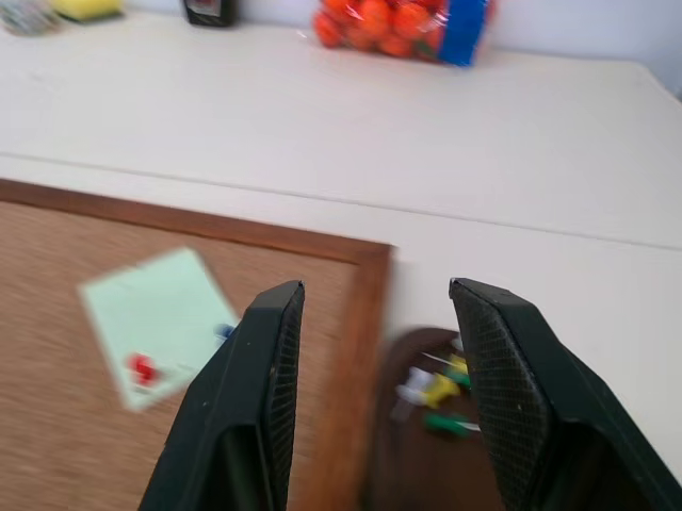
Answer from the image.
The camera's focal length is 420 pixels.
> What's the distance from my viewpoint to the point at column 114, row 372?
6.3 in
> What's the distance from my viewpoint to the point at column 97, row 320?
7.0 in
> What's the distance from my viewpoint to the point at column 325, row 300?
7.6 in
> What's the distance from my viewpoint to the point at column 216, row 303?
7.4 in
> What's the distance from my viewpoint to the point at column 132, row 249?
8.4 in
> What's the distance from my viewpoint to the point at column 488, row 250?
9.7 in
